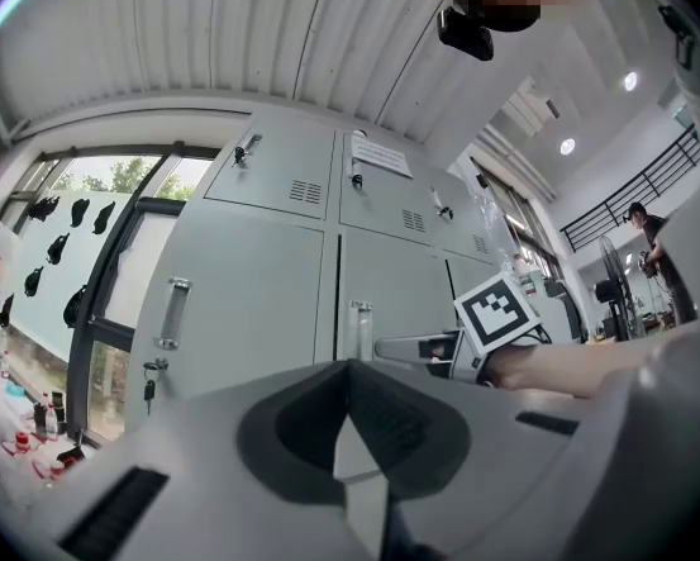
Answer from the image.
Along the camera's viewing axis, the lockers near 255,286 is 28.9cm out.
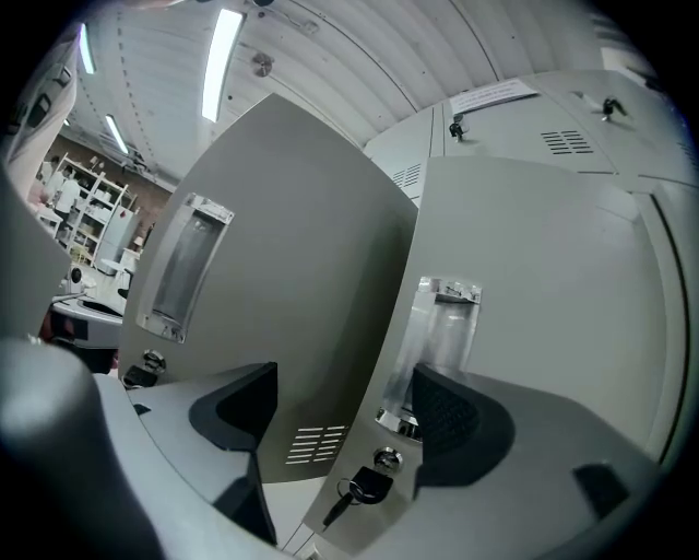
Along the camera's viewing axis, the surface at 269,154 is 11.2cm out.
